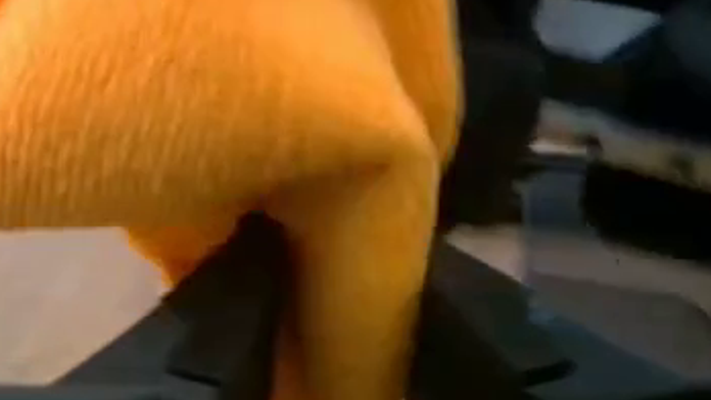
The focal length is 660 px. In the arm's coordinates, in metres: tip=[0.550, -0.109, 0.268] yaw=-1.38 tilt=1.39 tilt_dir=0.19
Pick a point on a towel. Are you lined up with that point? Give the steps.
Towel: pixel (121, 35)
Going straight down, the gripper lands at: (325, 258)
Offset right in the image ≈ -0.027 m
Offset up in the image ≈ -0.011 m (measured parallel to the ground, though from here the point appears above the landing spot)
Image right, in the arm's axes = (cos(yaw), sin(yaw)) = (cos(-1.38), sin(-1.38)) = (0.190, -0.982)
Image up, in the arm's axes = (-sin(yaw), cos(yaw)) = (0.982, 0.190)
Move = offset right × image right + offset up × image up = -0.027 × (0.190, -0.982) + (-0.011) × (0.982, 0.190) = (-0.016, 0.024) m
New position = tip + move = (0.550, -0.109) + (-0.016, 0.024) = (0.534, -0.085) m
Distance to move = √((-0.016)² + 0.024²) = 0.029 m
Lined up (within 0.02 m)? 0.029 ≥ 0.02, so no
